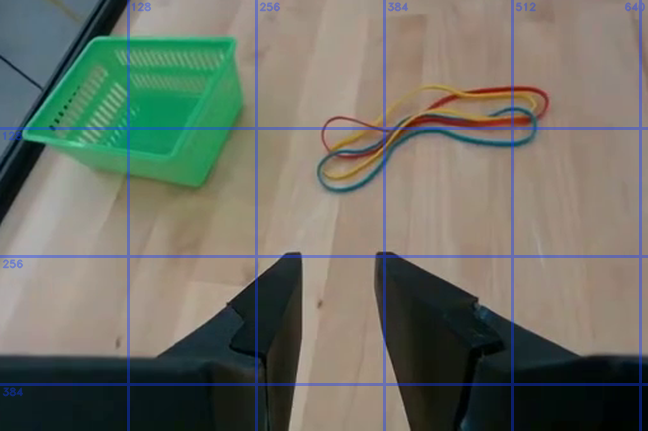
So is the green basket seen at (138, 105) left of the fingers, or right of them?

I'm going with left.

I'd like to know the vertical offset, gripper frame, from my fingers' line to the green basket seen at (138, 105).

Target offset 1.3 centimetres up.

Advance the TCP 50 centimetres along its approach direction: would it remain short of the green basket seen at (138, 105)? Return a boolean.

false

